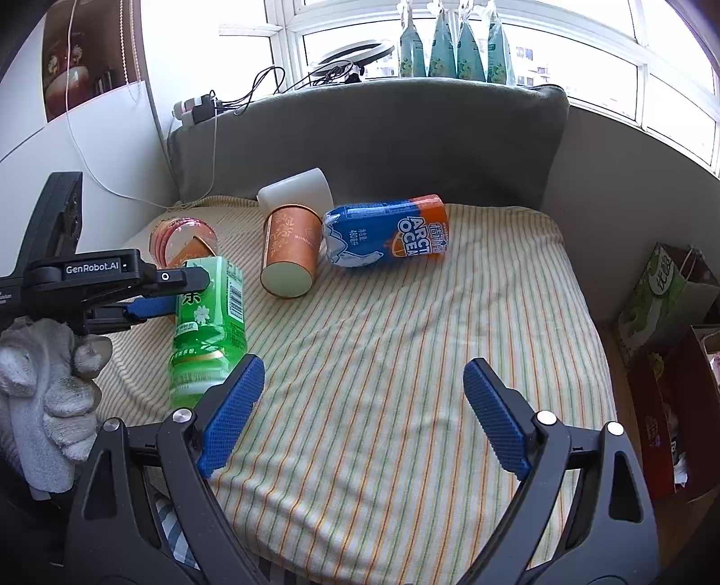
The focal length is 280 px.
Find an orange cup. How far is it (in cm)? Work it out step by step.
Position in the image: (293, 228)
Edges: (264, 249), (318, 253)
Size in the image = √((318 - 264)² + (253 - 249)²) = 54 px
True size ≈ 5.3 cm
Depth = focal length · true size / size in the image = 280 · 5.3 / 54 = 27.5 cm
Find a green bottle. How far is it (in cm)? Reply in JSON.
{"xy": [208, 344], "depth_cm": 15.5}
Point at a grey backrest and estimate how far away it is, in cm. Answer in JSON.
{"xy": [473, 143], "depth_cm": 34.9}
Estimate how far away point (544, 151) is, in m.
0.309
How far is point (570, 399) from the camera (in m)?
0.144
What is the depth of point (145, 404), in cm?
18.0
